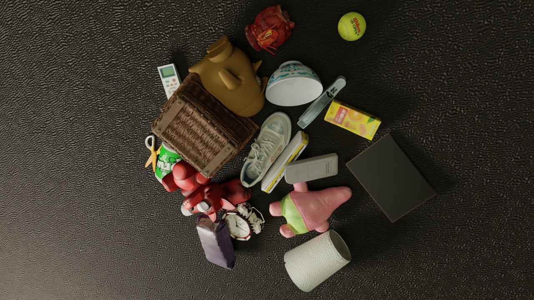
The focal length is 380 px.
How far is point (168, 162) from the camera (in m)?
1.108
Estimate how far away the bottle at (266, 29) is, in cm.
94.0
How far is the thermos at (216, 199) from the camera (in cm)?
118.0
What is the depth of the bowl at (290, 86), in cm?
97.2
